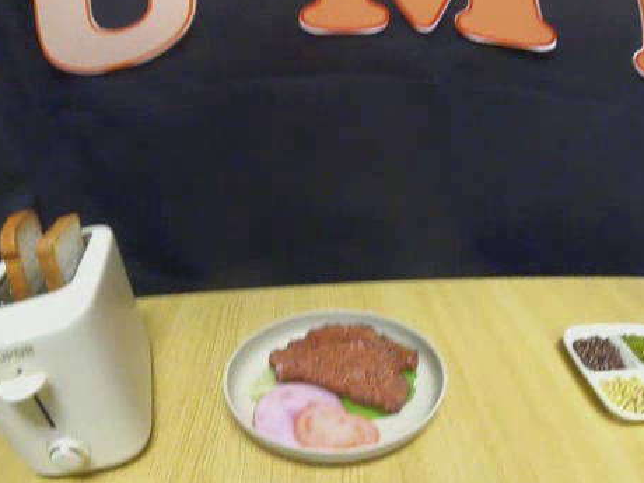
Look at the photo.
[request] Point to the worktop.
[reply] 536,466
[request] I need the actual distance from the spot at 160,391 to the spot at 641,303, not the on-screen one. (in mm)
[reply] 641mm.
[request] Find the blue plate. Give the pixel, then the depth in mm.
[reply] No blue plate in view, so I can't say.
